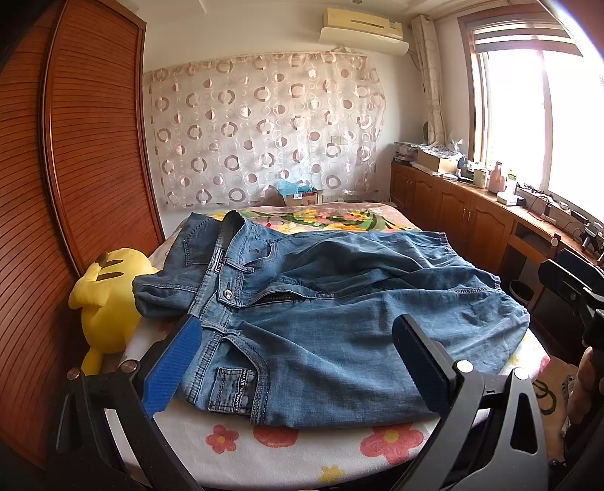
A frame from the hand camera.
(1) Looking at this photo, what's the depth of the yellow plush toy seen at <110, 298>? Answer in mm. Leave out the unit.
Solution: 427
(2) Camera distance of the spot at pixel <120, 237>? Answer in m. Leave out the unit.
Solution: 0.791
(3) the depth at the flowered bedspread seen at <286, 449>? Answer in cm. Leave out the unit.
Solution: 16.5
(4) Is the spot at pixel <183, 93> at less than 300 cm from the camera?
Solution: yep
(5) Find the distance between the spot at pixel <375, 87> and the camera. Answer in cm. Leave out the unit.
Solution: 170.1
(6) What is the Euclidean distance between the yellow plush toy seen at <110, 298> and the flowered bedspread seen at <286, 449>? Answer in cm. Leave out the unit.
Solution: 52.9
